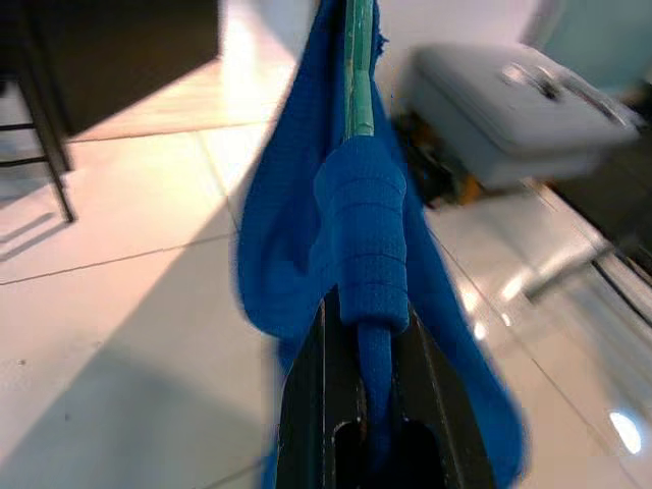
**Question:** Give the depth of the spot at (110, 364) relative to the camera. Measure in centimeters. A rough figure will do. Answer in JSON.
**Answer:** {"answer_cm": 76}

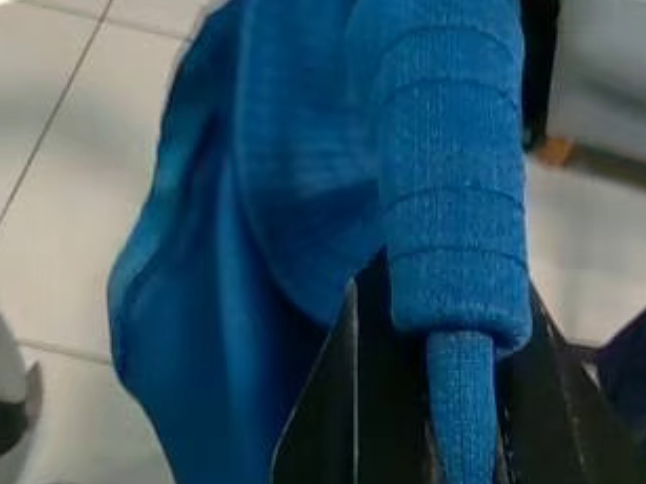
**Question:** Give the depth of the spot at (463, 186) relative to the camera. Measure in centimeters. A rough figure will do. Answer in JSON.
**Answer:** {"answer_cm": 8}

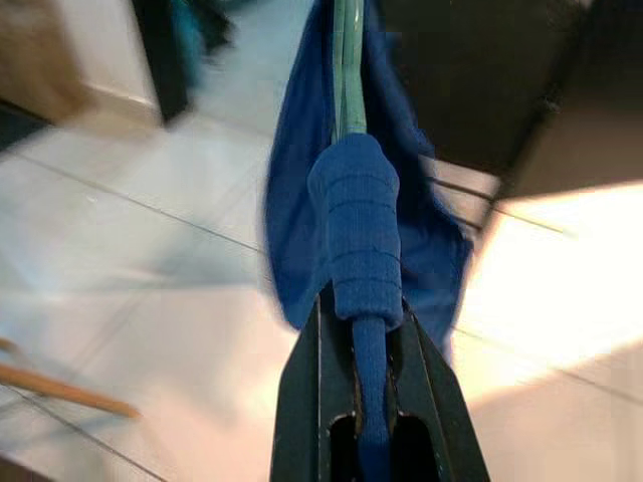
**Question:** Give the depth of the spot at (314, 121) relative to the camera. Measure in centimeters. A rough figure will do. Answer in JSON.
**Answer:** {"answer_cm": 15}

